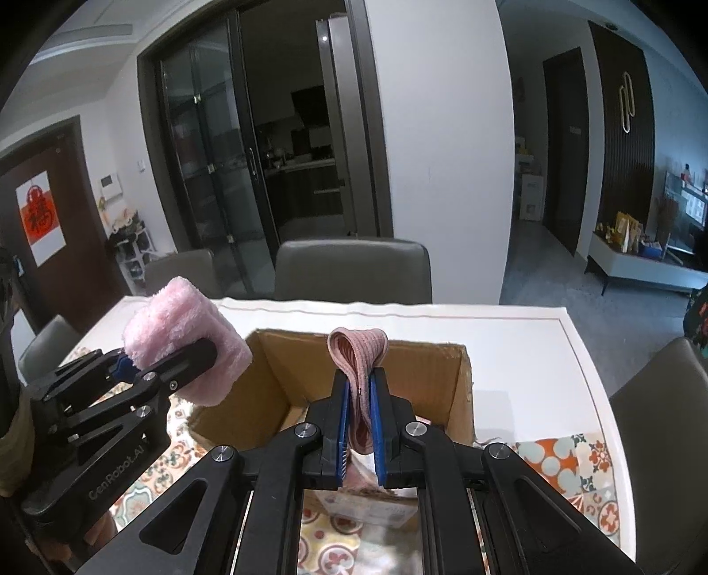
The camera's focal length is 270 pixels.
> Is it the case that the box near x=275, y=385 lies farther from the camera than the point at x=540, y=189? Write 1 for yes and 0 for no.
0
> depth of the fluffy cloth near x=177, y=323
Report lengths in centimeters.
About 12 centimeters from the camera.
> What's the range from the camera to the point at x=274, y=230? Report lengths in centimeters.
Its depth is about 153 centimeters.
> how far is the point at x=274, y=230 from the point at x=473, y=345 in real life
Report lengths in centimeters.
Estimated: 140 centimeters.
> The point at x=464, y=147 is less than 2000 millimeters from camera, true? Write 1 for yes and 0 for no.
1
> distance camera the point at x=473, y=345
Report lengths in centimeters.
Roughly 43 centimeters.
